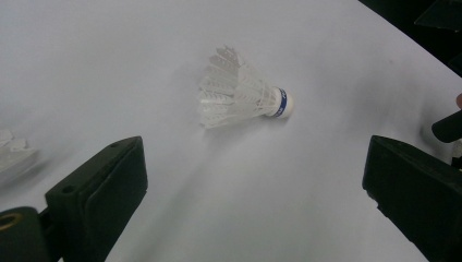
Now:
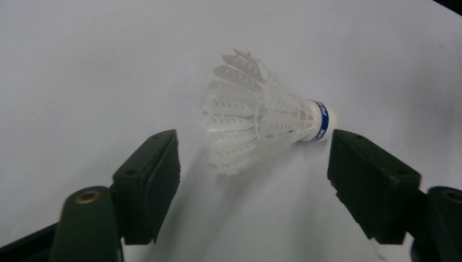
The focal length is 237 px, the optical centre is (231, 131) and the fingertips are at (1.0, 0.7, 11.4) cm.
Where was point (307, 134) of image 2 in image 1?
[270, 110]
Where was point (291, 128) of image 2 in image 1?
[257, 104]
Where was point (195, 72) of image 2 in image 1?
[195, 59]
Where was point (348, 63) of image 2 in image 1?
[313, 66]
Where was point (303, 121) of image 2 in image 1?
[267, 99]
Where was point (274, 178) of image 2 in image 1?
[245, 139]
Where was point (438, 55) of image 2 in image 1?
[387, 68]
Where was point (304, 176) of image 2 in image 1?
[267, 141]
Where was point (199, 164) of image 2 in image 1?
[192, 123]
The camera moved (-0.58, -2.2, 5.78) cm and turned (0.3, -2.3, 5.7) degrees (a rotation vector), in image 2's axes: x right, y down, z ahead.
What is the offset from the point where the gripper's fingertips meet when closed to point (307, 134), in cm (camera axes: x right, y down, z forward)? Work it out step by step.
Same point in image 1: (270, 110)
Lens distortion: small
Corrected for the turn = (270, 110) rotated by (-0.3, 2.3, -5.7) degrees = (278, 107)
Parallax in x = 278 − 307 = -29 px
Pixels from centre = 278 − 231 = 47 px
Depth = (focal length × move right − pixels from centre × move ahead) / parallax = (237 × (-0.58) − 47 × 5.78) / (-29) = (-137.46 − 271.66) / (-29) = -409.12 / (-29) = 14.1 cm
Right of the camera = (x − centre x) × depth / focal length = (307 − 231) × 14.1 / 237 = 4.5 cm
Down from the camera = (y − centre y) × depth / focal length = (134 − 131) × 14.1 / 237 = 0.2 cm
Offset = (right, down, depth) − fingertips = (4.5, 0.2, 14.1) − (1.0, 0.7, 11.4) = (3.5, -0.5, 2.7) cm
Would the fingertips close on that exact spot? no
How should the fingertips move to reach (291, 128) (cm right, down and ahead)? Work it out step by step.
Same point in image 1: (257, 104)
Lens distortion: small
Corrected for the turn = (257, 104) rotated by (-0.3, 2.3, -5.7) degrees = (264, 102)
Parallax in x = 264 − 291 = -27 px
Pixels from centre = 264 − 231 = 33 px
Depth = (focal length × move right − pixels from centre × move ahead) / parallax = (237 × (-0.58) − 33 × 5.78) / (-27) = (-137.46 − 190.74) / (-27) = -328.2 / (-27) = 12.2 cm
Right of the camera = (x − centre x) × depth / focal length = (291 − 231) × 12.2 / 237 = 3.1 cm
Down from the camera = (y − centre y) × depth / focal length = (128 − 131) × 12.2 / 237 = -0.2 cm
Offset = (right, down, depth) − fingertips = (3.1, -0.2, 12.2) − (1.0, 0.7, 11.4) = (2.1, -0.9, 0.8) cm
Would the fingertips close on that exact spot? maybe
